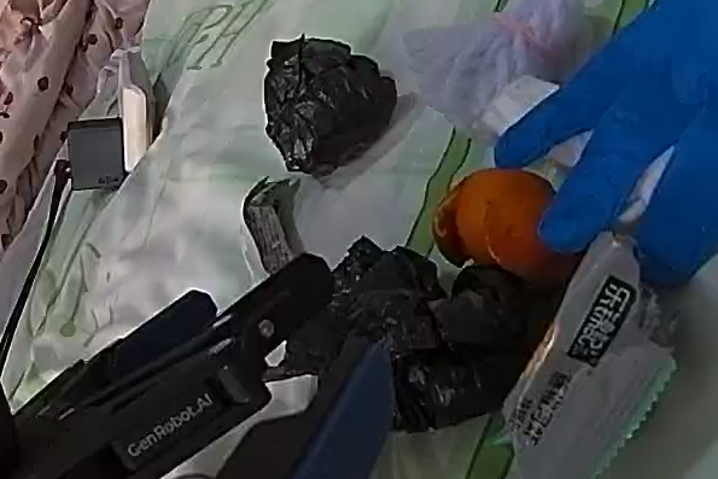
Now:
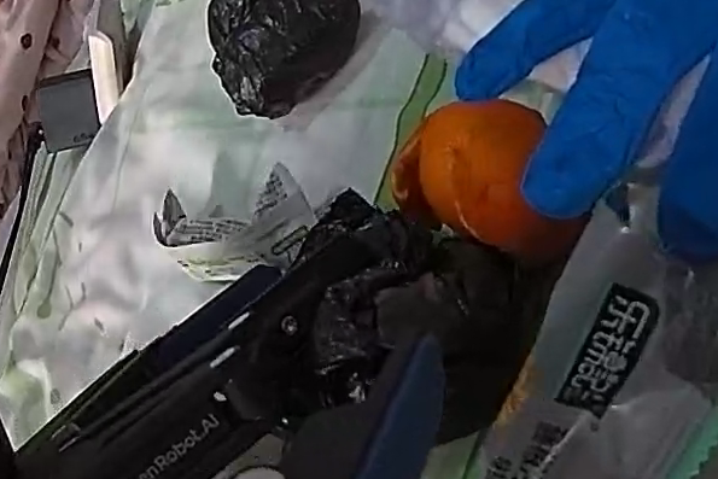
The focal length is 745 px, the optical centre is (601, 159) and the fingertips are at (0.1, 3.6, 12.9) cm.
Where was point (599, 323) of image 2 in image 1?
[598, 301]
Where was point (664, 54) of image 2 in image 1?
[644, 144]
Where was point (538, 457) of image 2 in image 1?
[550, 398]
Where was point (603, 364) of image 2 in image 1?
[599, 327]
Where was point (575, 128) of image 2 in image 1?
[579, 191]
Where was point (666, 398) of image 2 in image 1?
[638, 353]
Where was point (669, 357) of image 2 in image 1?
[639, 324]
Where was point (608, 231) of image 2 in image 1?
[605, 244]
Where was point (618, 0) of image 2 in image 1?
[613, 104]
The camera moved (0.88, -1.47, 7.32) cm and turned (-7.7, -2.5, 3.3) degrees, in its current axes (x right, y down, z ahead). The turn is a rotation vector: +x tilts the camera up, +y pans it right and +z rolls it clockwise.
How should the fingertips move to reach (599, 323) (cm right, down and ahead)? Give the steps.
In image 1: (598, 301)
Lens distortion: small
Without the rotation = (598, 301) rotated by (7.7, 2.5, -3.3) degrees = (636, 198)
Disparity in y = 198 - 323 = -125 px
Pixels from centre = 198 - 159 = 39 px
Depth = (focal length * move down - pixels from centre * move ahead) / disparity = (745 * (-1.47) - 39 * 7.32) / (-125) = (-1095.15 - 285.48) / (-125) = -1380.63 / (-125) = 11.0 cm
Right of the camera = (x - centre x) * depth / focal length = (599 - 601) * 11.0 / 745 = 0.0 cm
Down from the camera = (y - centre y) * depth / focal length = (323 - 159) * 11.0 / 745 = 2.4 cm
Offset = (right, down, depth) - fingertips = (0.0, 2.4, 11.0) - (0.1, 3.6, 12.9) = (-0.1, -1.2, -1.9) cm
If I closed now, would that point be between the fingertips? maybe
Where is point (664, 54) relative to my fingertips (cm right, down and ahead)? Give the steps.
In image 1: (644, 144)
Lens distortion: too large to triangulate
Depth by eye ~ 16.4 cm
Right of the camera = (x - centre x) * depth / focal length = (664 - 601) * 16.4 / 745 = 1.4 cm
Down from the camera = (y - centre y) * depth / focal length = (54 - 159) * 16.4 / 745 = -2.3 cm
Offset = (right, down, depth) - fingertips = (1.4, -2.3, 16.4) - (0.1, 3.6, 12.9) = (1.3, -5.9, 3.5) cm
If I closed now, would that point be between the fingertips? no
